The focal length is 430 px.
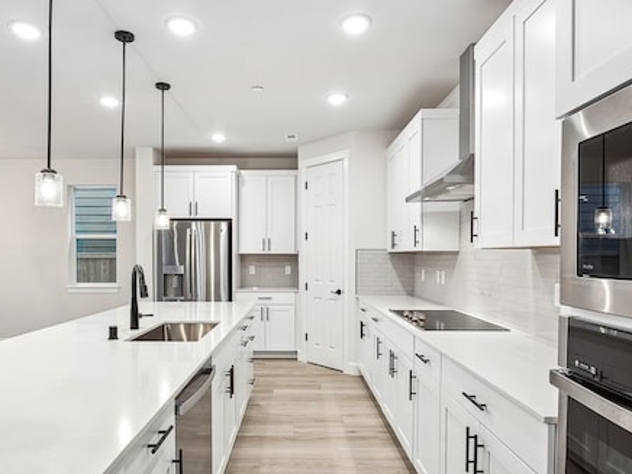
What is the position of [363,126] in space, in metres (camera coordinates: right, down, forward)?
(0.50, -1.20, 4.91)

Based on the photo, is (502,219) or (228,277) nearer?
(502,219)

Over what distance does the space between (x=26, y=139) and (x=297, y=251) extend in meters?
3.69

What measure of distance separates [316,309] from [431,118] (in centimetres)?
276

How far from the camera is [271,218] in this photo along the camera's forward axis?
5.90 meters

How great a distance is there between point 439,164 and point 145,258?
12.6 feet

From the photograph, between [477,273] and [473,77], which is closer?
[473,77]

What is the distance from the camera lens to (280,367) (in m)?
5.20

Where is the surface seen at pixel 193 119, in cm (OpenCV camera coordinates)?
(-129, -122, 453)

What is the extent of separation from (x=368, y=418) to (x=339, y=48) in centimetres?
287

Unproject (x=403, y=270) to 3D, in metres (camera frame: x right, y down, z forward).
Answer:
(0.98, 0.39, 4.99)

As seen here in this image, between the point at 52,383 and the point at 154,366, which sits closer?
the point at 52,383

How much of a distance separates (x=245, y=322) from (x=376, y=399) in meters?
1.48

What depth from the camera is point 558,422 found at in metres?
1.15

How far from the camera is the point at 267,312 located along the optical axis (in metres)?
5.66

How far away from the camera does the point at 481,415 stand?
161cm

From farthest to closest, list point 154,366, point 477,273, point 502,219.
point 477,273 → point 502,219 → point 154,366

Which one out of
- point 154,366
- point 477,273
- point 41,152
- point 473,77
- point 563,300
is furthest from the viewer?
point 41,152

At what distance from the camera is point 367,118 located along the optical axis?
15.1ft

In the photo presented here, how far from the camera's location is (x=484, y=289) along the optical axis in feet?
10.3

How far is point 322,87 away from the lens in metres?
3.72

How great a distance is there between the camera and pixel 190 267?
5367mm

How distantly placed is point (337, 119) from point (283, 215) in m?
1.72
